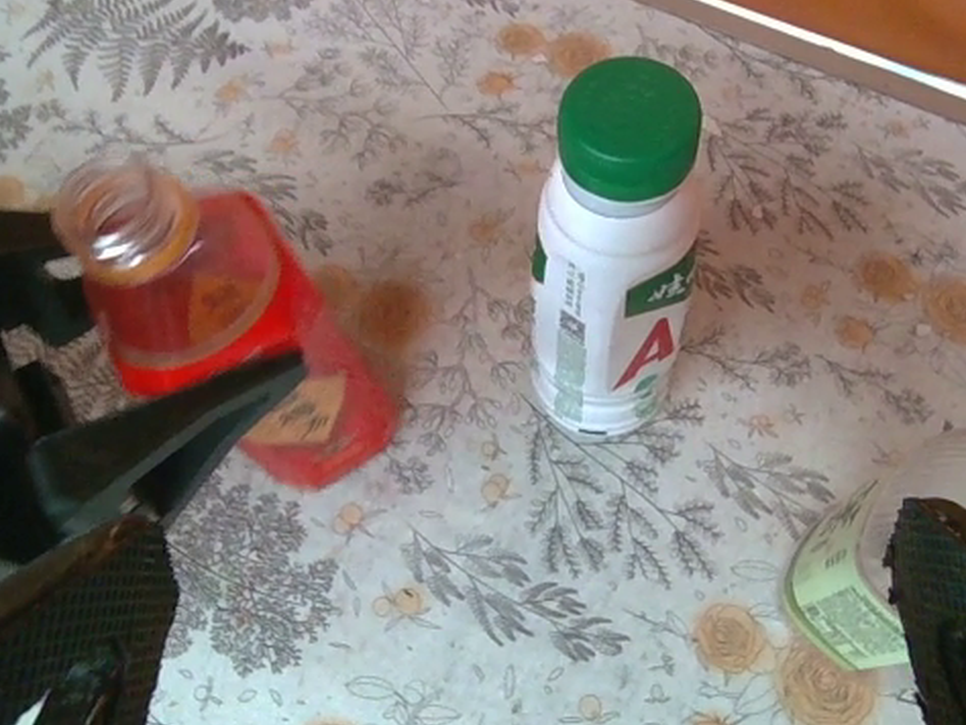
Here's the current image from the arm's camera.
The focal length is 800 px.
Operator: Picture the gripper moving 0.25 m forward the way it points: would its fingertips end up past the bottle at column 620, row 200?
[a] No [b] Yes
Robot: b
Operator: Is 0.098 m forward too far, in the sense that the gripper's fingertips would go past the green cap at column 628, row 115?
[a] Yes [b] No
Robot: b
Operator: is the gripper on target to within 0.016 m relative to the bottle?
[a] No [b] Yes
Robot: a
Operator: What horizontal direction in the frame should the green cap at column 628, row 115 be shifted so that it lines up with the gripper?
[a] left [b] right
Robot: a
